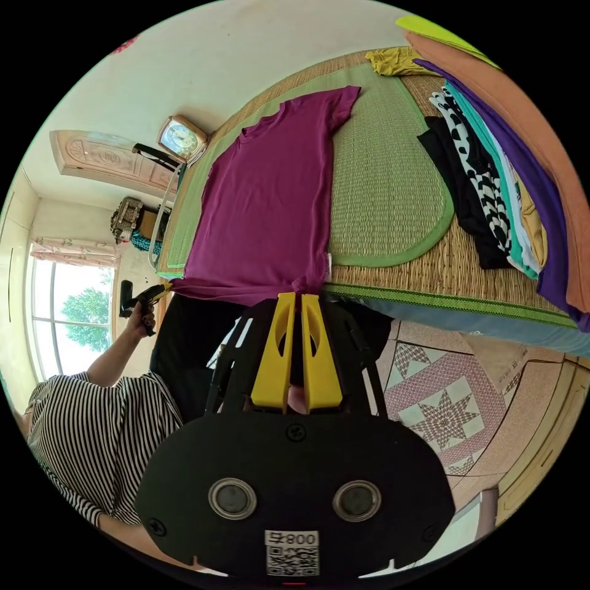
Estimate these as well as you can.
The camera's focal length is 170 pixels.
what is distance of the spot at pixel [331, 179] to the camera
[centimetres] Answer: ~22.6 centimetres
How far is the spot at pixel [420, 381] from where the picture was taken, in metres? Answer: ~0.530 metres
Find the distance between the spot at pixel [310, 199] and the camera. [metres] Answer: ~0.244 metres
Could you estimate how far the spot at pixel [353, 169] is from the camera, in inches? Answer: ~8.1 inches
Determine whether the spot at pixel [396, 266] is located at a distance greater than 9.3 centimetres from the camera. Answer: yes
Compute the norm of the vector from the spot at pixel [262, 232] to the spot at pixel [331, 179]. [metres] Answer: ~0.154 metres
